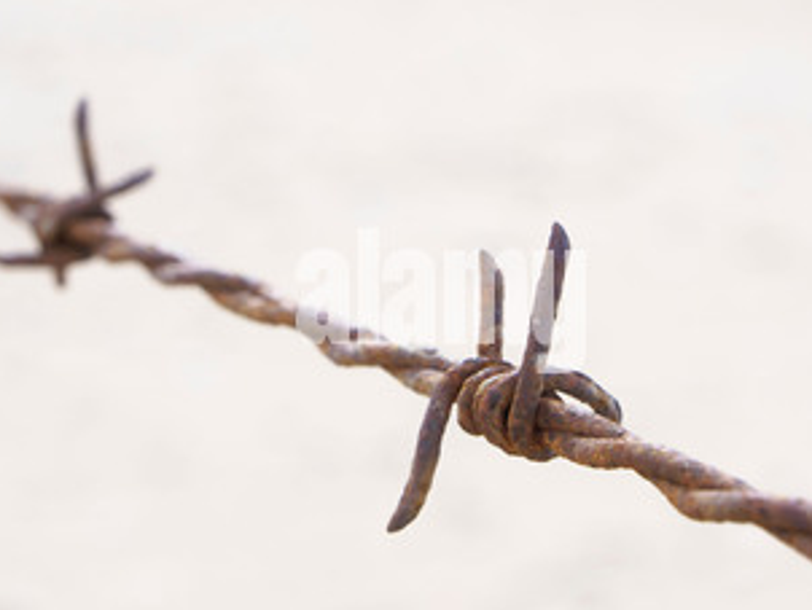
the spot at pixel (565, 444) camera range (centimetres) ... 19.6
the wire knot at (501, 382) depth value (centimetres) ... 19.9
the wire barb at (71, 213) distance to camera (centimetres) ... 27.7
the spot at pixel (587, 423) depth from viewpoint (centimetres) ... 19.5
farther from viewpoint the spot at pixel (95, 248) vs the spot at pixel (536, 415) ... spot at pixel (95, 248)
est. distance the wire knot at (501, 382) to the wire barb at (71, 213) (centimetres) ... 10.1
